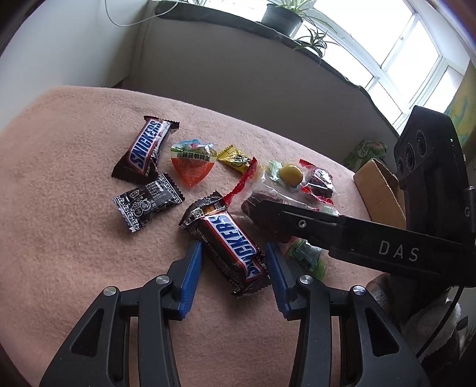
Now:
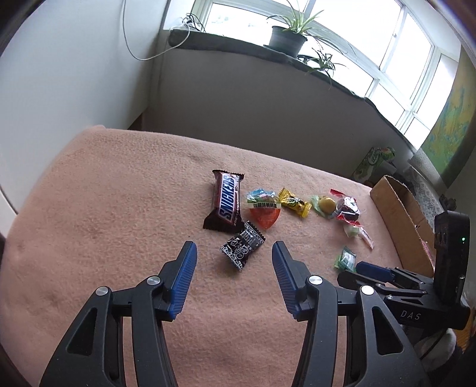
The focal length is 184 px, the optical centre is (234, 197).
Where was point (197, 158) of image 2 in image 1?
[139, 109]
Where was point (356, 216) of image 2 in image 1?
[329, 192]
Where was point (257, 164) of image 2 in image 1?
[207, 119]
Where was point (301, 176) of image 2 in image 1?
[264, 140]
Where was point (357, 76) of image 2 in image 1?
[355, 68]
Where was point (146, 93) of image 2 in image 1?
[127, 61]
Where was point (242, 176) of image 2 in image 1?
[176, 124]
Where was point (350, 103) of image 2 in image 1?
[342, 89]
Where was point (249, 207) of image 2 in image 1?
[171, 156]
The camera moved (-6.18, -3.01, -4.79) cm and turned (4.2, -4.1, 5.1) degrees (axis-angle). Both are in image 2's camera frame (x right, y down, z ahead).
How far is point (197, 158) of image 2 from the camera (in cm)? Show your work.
In image 1: (139, 109)
Lens distortion: too large to triangulate
Depth by eye ≈ 25.1 cm
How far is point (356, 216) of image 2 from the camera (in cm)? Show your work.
In image 1: (329, 192)
Lens distortion: too large to triangulate
Depth by eye ≈ 23.0 cm
